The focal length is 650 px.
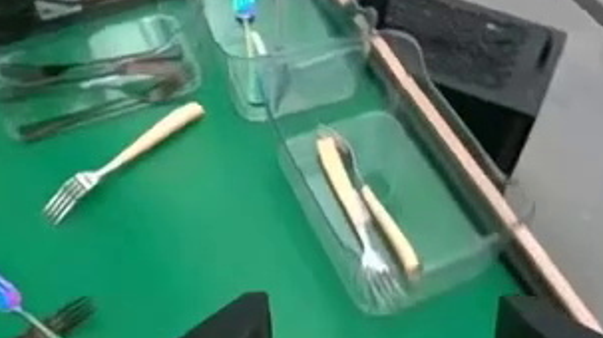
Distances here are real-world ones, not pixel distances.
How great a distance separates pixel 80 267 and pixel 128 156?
130 mm

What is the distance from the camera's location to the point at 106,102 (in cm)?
74.8

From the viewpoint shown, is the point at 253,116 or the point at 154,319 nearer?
the point at 154,319

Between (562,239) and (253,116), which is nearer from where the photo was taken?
(253,116)

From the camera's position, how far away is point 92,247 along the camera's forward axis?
2.079 ft

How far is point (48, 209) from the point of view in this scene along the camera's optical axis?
0.658 meters

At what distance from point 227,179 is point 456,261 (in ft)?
0.827

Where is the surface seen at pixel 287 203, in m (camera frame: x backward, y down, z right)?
(-0.667, 0.037, -0.014)

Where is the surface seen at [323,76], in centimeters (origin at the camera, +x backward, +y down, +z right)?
(-76.5, -10.8, 2.6)

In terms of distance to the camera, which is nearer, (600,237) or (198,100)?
(198,100)

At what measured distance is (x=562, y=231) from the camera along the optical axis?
1615 mm

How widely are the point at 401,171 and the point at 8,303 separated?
1.347ft

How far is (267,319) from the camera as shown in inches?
3.90

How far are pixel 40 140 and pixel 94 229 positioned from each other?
0.140 m

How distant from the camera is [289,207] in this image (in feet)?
2.184

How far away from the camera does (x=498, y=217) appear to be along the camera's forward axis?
25.21 inches

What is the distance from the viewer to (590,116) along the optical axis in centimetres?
187.1

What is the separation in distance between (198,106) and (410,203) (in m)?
0.261

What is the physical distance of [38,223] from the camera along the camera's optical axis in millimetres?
651

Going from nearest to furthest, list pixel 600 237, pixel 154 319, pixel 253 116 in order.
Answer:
pixel 154 319 < pixel 253 116 < pixel 600 237

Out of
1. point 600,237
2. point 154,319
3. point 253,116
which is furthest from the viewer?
point 600,237

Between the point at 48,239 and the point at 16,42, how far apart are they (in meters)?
0.291

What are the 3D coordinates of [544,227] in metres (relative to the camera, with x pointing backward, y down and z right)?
(-1.624, 0.152, 0.624)
